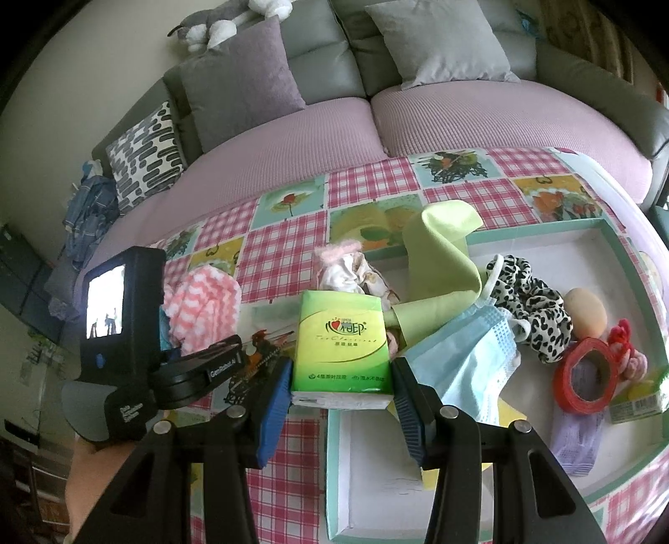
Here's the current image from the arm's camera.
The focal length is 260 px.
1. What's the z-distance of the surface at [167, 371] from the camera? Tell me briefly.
Measured from the camera, the surface at [167, 371] is 11.7 cm away.
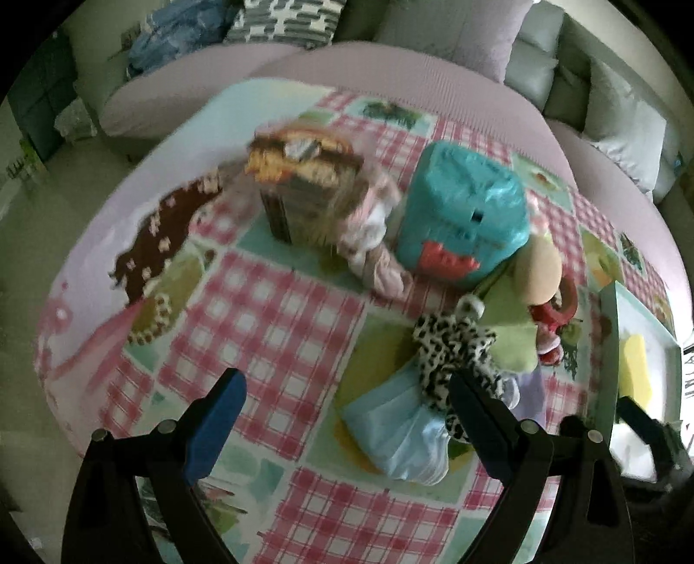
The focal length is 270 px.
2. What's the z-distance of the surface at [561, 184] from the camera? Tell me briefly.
Measured from the camera, the surface at [561, 184] is 29.6 cm away.
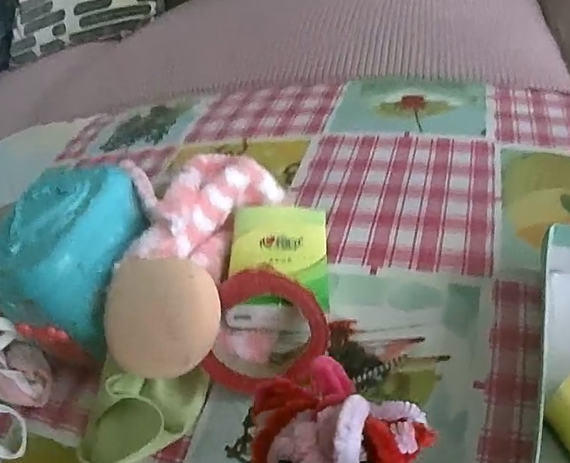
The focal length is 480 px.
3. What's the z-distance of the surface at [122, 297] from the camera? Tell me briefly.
Measured from the camera, the surface at [122, 297] is 18.1 cm away.
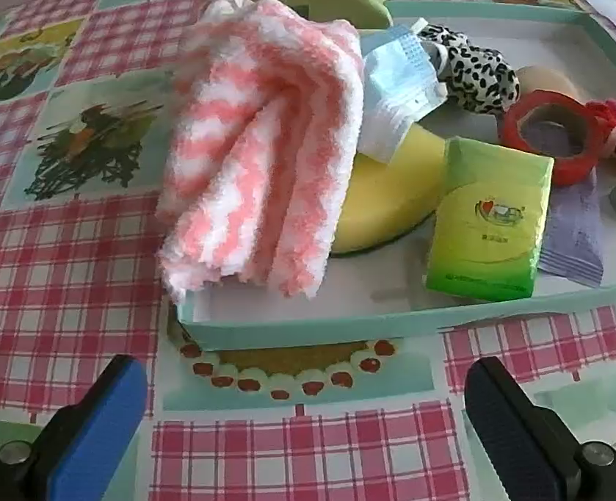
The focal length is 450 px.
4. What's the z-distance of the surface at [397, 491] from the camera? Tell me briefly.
Measured from the camera, the surface at [397, 491] is 15.1 cm away.
